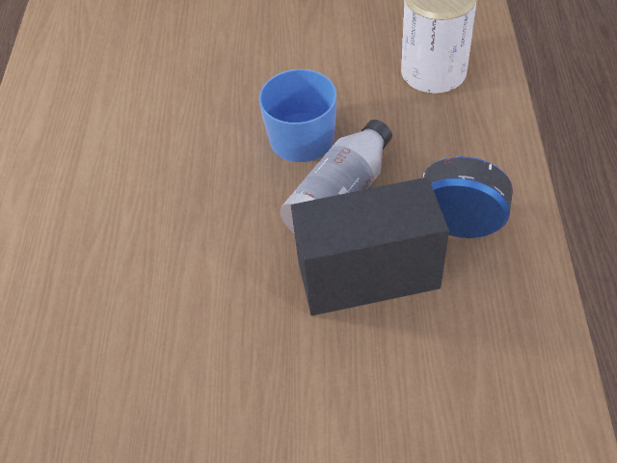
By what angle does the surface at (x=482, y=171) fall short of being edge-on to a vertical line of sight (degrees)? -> 74°
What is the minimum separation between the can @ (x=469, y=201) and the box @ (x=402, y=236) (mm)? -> 5 mm
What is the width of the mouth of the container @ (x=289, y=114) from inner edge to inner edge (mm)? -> 75 mm
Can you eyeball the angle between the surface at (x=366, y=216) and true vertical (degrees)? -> 90°
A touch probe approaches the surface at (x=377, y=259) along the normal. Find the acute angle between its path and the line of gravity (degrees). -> 90°
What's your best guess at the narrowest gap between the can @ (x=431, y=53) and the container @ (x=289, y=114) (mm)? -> 100 mm
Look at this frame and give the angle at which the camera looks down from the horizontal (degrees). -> 54°
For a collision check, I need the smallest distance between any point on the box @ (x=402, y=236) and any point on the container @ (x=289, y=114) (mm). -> 120 mm
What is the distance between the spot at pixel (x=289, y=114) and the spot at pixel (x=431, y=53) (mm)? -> 166 mm
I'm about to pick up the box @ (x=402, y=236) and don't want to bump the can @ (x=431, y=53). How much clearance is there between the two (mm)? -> 195 mm
